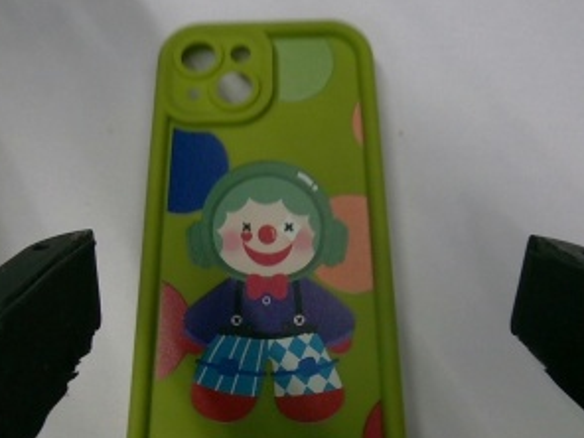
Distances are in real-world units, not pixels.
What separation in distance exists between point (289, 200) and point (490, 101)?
0.084 m

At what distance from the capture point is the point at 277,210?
134 millimetres

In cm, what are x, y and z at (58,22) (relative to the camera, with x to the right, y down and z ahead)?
(-9.5, -8.0, 16.6)

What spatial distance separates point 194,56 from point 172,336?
0.096 metres

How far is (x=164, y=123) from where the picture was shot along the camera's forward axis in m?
0.141

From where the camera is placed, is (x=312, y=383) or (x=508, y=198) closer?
(x=312, y=383)

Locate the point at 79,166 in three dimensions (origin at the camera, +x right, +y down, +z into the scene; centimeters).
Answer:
(-7.6, -1.9, 14.9)

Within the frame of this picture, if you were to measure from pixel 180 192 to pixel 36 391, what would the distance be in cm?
8.1

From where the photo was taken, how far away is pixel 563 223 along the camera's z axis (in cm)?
14.7

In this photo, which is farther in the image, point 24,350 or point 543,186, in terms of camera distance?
point 543,186

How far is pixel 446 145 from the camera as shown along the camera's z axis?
154mm

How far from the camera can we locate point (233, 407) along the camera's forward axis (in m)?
0.118

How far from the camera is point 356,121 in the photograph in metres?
0.143

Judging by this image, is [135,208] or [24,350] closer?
[24,350]

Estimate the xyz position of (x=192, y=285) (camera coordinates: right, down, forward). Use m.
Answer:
(-0.030, 0.020, 0.127)

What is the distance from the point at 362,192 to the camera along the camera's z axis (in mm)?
136

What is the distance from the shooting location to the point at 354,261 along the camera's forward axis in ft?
0.427

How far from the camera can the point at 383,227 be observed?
0.132 m

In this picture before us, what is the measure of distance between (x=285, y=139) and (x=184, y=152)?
3.3 centimetres

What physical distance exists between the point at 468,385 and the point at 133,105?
147 millimetres

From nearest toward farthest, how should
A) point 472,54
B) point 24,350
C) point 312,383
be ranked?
point 24,350 → point 312,383 → point 472,54

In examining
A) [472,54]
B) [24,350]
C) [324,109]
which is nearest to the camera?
[24,350]
